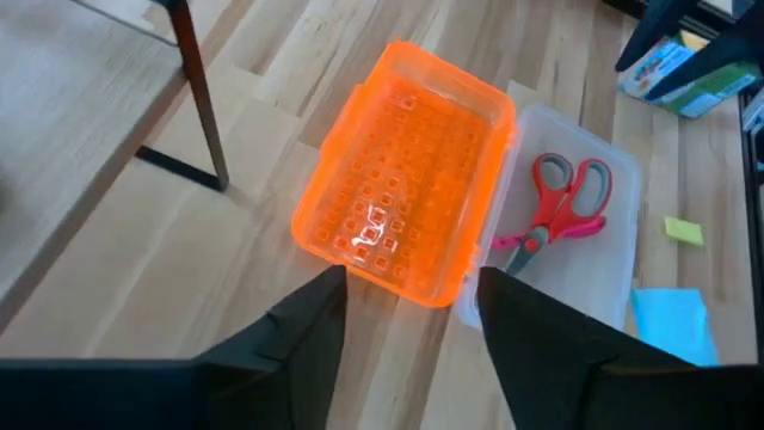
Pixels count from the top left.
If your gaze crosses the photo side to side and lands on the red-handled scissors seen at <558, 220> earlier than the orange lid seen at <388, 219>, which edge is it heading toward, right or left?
Left.

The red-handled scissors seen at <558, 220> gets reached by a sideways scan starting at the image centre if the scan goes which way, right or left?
Right.

